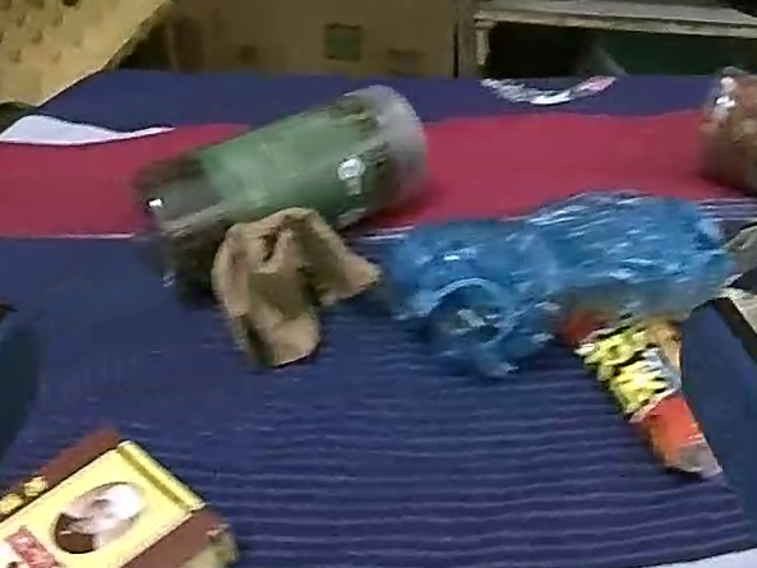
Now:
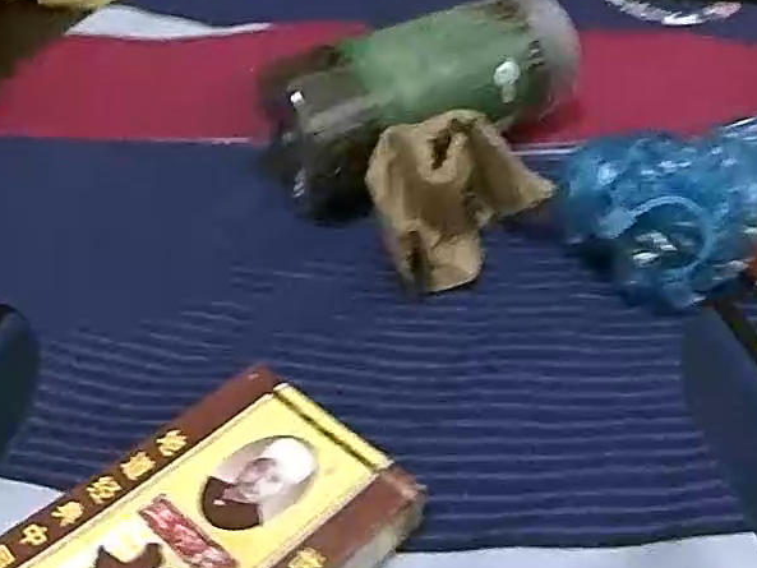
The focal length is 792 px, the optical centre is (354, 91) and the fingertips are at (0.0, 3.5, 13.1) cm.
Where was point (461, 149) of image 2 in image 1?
[288, 244]
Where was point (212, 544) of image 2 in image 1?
[57, 563]
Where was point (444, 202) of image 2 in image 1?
[281, 289]
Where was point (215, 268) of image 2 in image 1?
[92, 346]
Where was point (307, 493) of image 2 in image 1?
[132, 527]
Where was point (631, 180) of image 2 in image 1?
[438, 265]
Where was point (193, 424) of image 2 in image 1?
[53, 472]
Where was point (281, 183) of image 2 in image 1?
[155, 272]
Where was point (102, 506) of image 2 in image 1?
out of view
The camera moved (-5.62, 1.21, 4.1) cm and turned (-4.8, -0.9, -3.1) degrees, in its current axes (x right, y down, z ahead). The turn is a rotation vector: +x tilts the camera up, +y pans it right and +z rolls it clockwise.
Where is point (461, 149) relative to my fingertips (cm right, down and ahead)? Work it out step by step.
In image 1: (288, 244)
Lens distortion: small
With the camera's turn undone = (288, 244) rotated by (4.8, 0.9, 3.1) degrees = (295, 173)
Shift in x = 295 − 461 = -166 px
Pixels from centre = 295 − 354 = -59 px
Depth = (focal length × move right − pixels from centre × move ahead) ÷ shift = (792 × (-5.62) − (-59) × 4.1) ÷ (-166) = (-4451.04 − (-241.9)) ÷ (-166) = -4209.14 ÷ (-166) = 25.4 cm
Right of the camera = (x − centre x) × depth ÷ focal length = (461 − 354) × 25.4 ÷ 792 = 3.4 cm
Down from the camera = (y − centre y) × depth ÷ focal length = (149 − 91) × 25.4 ÷ 792 = 1.9 cm
From the fingertips = (right, down, depth) − fingertips = (3.4, 1.9, 25.4) − (0.0, 3.5, 13.1) = (3.4, -1.6, 12.3) cm
Would the fingertips close on that exact spot? no
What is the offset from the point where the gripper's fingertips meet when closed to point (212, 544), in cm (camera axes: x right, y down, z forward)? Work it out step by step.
In image 1: (57, 563)
Lens distortion: too large to triangulate
Depth by eye ≈ 15.4 cm
Right of the camera ≈ -3.2 cm
Down from the camera ≈ 10.1 cm
From the fingertips = (right, down, depth) − fingertips = (-3.2, 10.1, 15.4) − (0.0, 3.5, 13.1) = (-3.2, 6.6, 2.3) cm
Would the fingertips close on that exact spot? no
